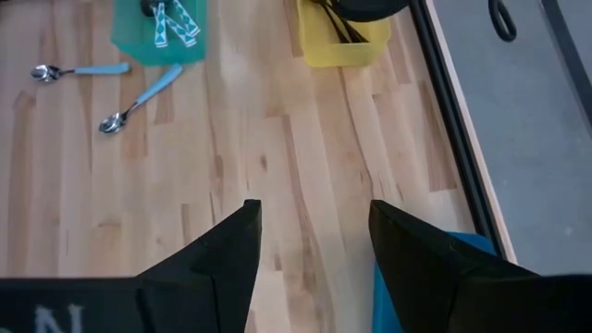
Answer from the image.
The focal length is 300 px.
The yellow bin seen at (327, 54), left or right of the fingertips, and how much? Right by 3.9 cm
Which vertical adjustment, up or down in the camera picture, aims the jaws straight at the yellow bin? Up
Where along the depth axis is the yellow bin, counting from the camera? About 44.9 cm
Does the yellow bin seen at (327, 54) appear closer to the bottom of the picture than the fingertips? No
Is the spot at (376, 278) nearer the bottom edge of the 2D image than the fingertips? Yes
